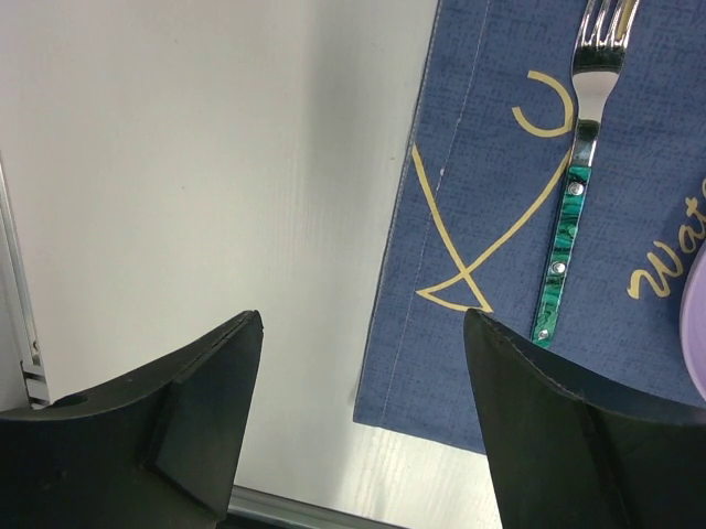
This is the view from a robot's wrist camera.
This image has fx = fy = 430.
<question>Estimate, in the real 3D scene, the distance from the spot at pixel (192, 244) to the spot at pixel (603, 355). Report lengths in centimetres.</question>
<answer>27.8cm.</answer>
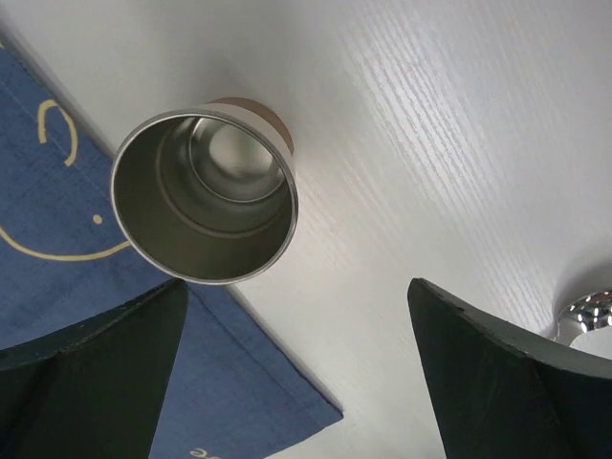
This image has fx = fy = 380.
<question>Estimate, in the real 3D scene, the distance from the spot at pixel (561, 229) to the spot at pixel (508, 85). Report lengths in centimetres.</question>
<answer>10.6cm.</answer>
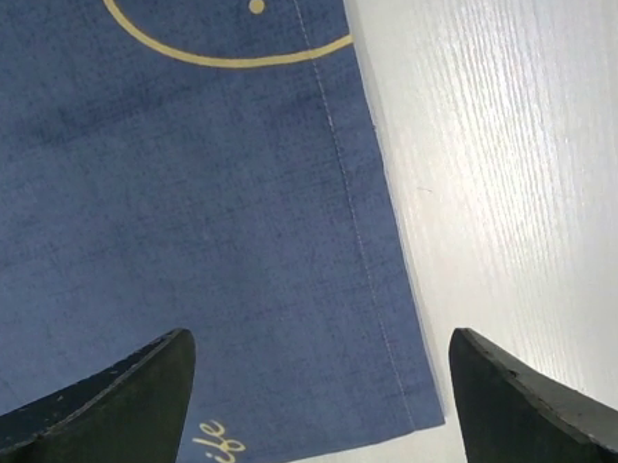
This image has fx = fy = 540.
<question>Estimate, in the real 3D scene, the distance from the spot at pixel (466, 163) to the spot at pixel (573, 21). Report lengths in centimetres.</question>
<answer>7.4cm.</answer>
